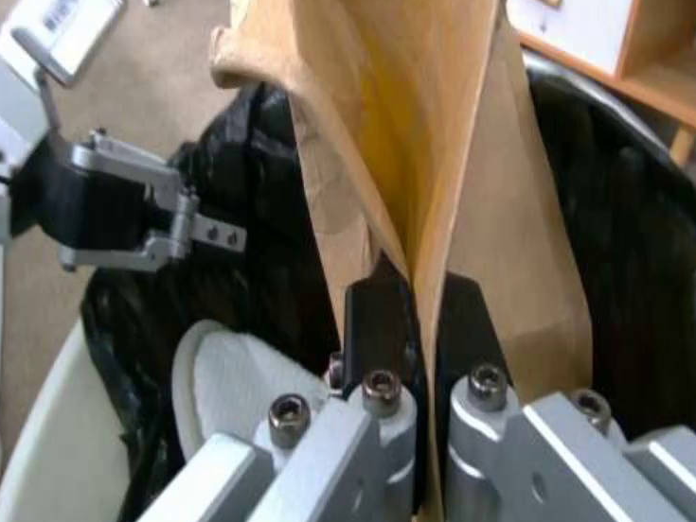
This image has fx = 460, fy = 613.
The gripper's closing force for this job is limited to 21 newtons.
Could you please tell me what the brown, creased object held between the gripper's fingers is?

It appears to be a brown paper bag.

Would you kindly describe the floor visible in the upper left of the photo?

The floor is a plain beige or tan surface that looks like carpet.

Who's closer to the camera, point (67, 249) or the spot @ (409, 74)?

I'd say the spot @ (409, 74).

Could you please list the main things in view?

In view are a gripper, a brown paper bag, a bin with a black plastic liner, a white rounded item, another robotic gripper at the left, and some wooden furniture.

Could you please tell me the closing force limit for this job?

21 newtons

